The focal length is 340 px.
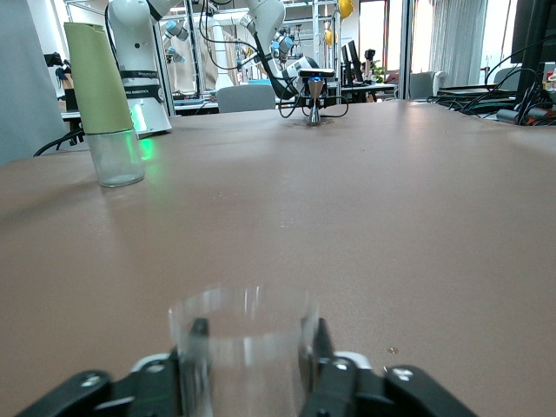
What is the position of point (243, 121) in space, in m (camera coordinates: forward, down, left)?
(1.301, -0.344, 0.140)

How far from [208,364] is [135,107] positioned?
103.9 centimetres

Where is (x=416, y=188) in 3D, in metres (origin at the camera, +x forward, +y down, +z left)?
(0.422, -0.026, -0.172)

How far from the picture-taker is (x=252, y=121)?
1.280 meters

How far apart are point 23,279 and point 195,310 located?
0.560 ft

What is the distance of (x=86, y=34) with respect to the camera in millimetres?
459

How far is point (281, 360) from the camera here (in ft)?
0.469

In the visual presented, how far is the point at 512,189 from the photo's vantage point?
1.300ft

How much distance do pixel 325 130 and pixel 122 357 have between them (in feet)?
2.677

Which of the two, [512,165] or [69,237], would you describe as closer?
[69,237]

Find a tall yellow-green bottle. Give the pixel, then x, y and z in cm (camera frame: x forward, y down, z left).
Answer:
(102, 87), at (48.4, -17.8, 25.7)

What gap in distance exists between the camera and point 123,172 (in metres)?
0.529

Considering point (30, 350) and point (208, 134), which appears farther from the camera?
point (208, 134)

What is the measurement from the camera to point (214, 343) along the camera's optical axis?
0.474ft

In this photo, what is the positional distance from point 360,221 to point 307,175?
0.622 ft

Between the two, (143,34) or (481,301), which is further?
(143,34)

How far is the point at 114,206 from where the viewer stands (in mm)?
442

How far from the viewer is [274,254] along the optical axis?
29.0 cm

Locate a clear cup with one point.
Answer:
(244, 348)
